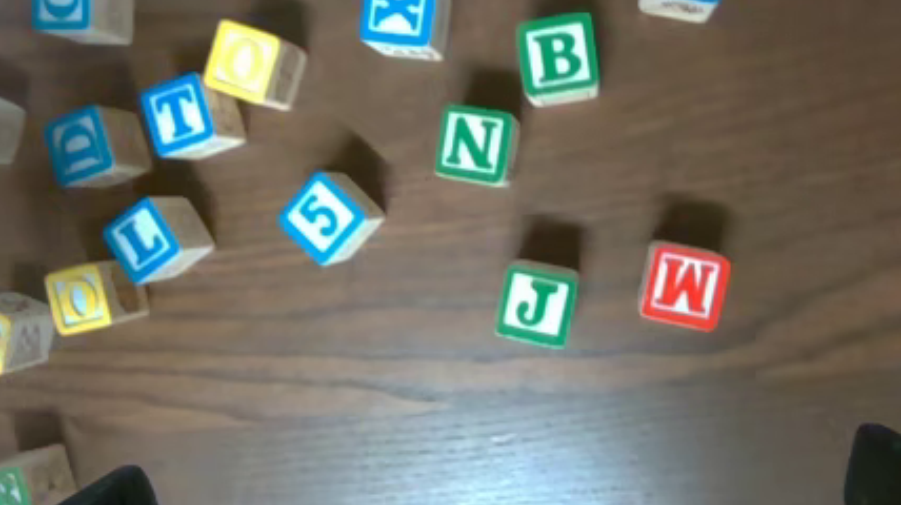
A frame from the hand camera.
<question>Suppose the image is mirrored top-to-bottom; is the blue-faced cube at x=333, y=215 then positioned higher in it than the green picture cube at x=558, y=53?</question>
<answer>yes</answer>
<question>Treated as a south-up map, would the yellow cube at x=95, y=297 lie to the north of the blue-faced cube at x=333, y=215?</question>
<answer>yes</answer>
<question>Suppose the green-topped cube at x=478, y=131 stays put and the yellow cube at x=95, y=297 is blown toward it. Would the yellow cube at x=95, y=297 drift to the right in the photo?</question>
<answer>yes</answer>
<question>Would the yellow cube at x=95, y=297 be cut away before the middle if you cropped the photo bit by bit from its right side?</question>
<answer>no</answer>
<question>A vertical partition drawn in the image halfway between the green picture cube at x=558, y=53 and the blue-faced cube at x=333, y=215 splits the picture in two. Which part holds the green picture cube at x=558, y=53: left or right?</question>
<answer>right</answer>
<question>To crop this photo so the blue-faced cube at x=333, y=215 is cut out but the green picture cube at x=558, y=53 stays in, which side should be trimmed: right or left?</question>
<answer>left</answer>
